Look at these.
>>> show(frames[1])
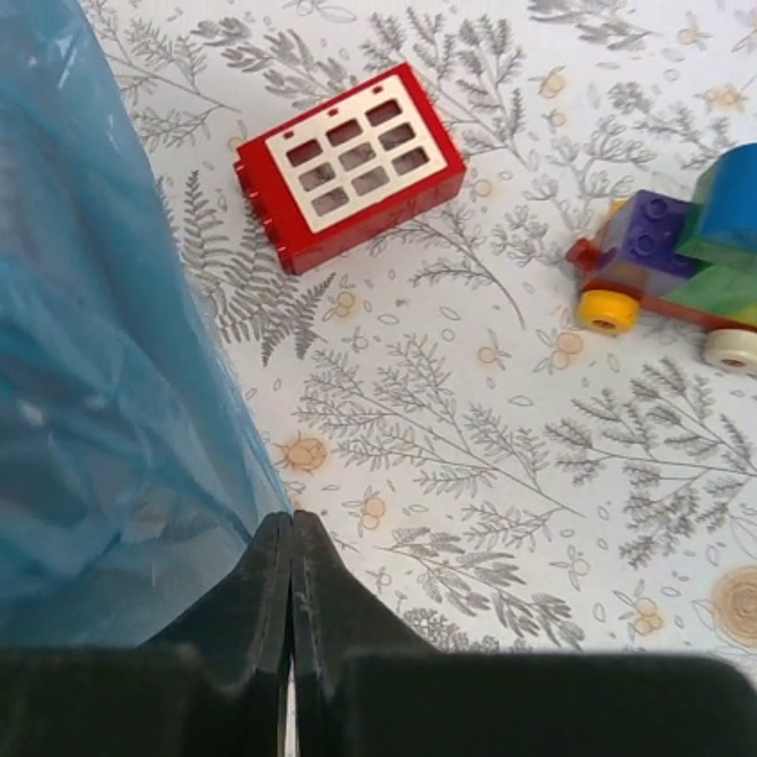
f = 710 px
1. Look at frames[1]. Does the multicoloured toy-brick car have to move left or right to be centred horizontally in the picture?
left
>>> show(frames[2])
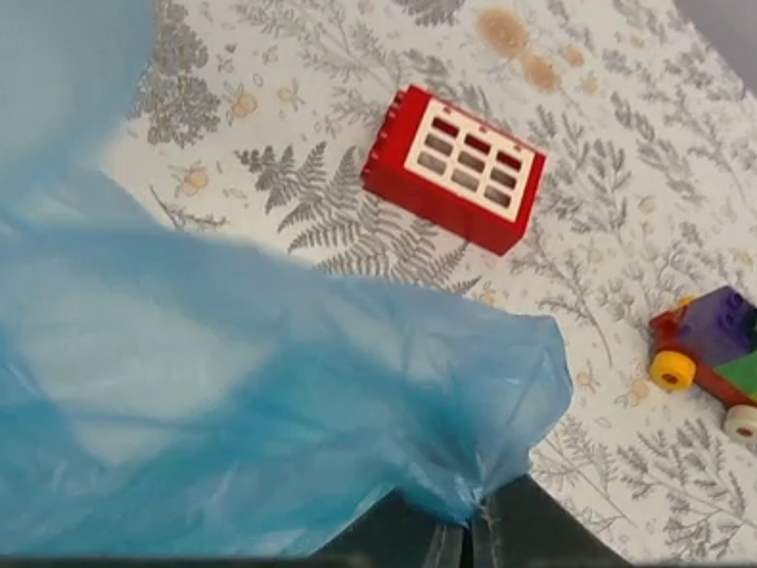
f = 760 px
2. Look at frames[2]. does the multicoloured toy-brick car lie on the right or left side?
right
